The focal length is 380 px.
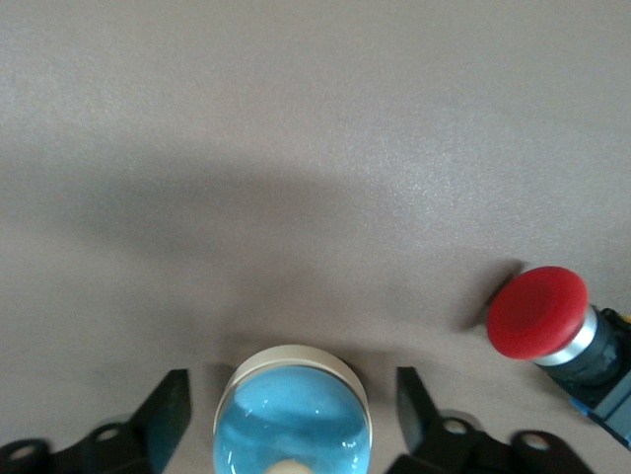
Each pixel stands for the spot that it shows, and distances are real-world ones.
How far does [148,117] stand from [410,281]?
0.123 metres

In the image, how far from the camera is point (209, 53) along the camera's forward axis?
145 mm

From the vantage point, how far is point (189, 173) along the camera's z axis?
5.91 inches

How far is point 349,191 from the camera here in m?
0.151

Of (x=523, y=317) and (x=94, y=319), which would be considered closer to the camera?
(x=523, y=317)

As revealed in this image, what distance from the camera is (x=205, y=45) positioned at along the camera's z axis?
145 millimetres

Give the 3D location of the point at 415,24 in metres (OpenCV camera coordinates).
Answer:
(0.037, -0.081, 0.144)

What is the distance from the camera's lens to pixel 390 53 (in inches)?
5.72

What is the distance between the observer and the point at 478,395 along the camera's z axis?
0.529ft

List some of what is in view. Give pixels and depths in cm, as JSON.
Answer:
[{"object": "blue bell", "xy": [293, 412], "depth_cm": 12.8}, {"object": "red push button", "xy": [553, 321], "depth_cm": 12.7}]

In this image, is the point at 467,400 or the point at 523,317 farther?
the point at 467,400

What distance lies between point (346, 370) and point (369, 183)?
76 millimetres

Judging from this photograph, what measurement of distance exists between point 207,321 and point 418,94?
0.406 ft

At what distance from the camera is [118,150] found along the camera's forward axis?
149mm

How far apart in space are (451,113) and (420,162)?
0.073 ft

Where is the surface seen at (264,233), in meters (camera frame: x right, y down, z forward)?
(-0.021, -0.002, 0.153)

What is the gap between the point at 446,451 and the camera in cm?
9.6

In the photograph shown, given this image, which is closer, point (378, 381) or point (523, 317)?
point (523, 317)
